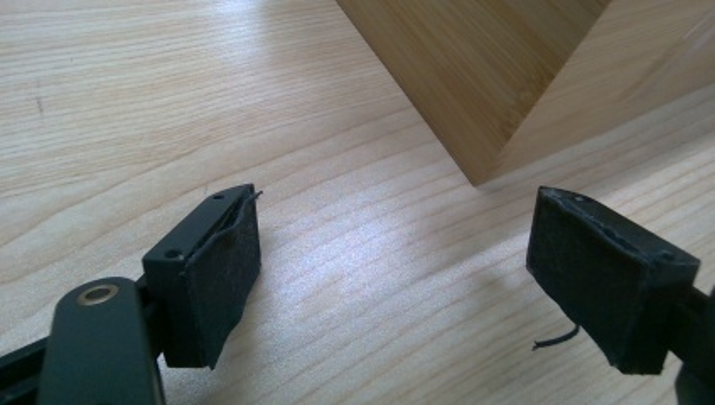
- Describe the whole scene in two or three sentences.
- Two black gripper fingers reach in from the lower left and lower right, with nothing held between them. Beyond them, the corner of a light brown wooden object rests on a pale wood-grain surface at the upper right.
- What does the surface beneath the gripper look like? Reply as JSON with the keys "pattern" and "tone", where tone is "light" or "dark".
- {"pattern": "wood grain", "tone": "light"}
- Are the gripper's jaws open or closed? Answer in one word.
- Open
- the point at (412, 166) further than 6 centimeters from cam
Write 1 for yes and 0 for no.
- 1
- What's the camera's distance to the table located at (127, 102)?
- Around 12.4 centimeters
